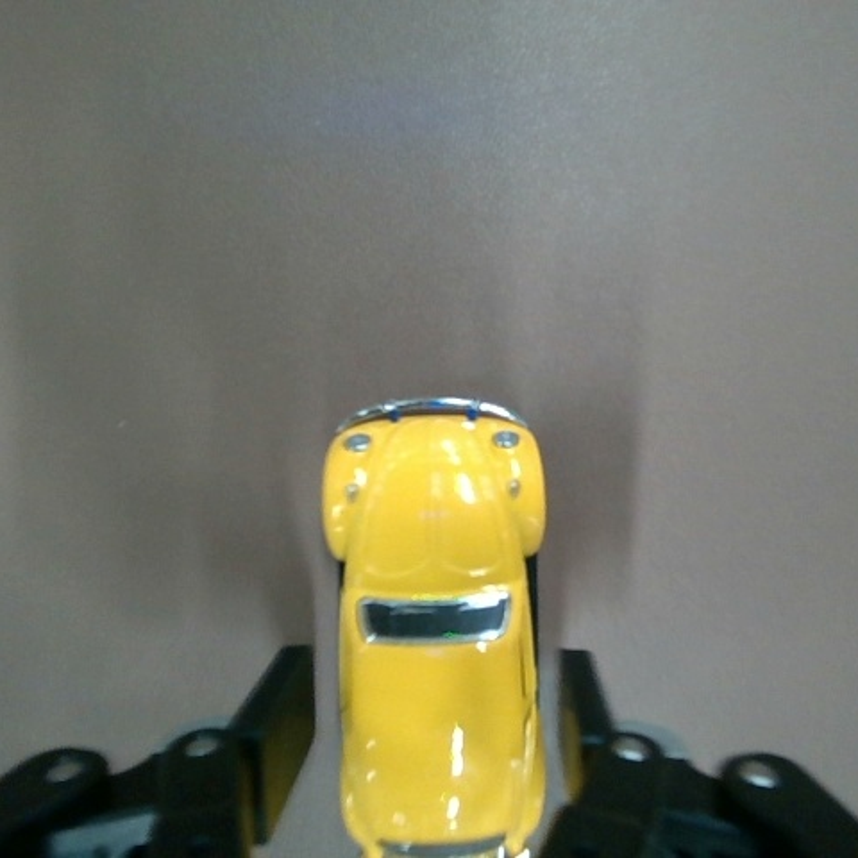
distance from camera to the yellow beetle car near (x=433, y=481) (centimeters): 12.7
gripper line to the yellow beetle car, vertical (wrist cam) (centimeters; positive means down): -5.4
